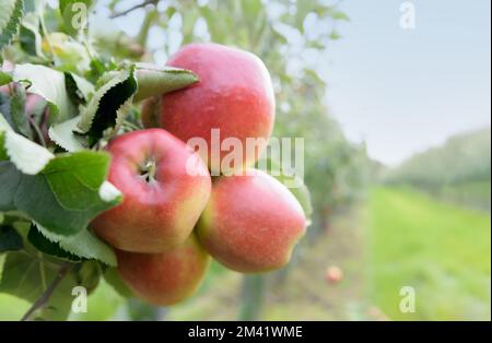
object width the apple at pixel (221, 103): 7.5 centimetres
object width the thin twig at pixel (47, 292): 0.4 centimetres
object width the apple cluster: 12.6 centimetres
